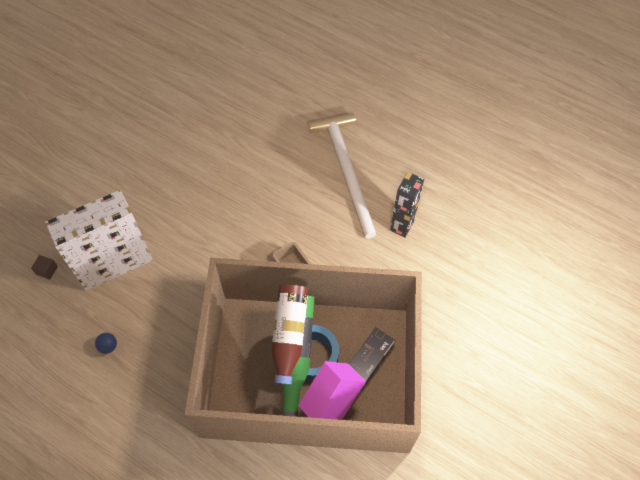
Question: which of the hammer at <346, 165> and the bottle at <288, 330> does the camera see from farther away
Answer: The hammer.

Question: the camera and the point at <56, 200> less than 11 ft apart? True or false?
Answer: True.

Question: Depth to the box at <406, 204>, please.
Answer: 4.8 ft.

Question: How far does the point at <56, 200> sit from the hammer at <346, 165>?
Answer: 2.2 ft.

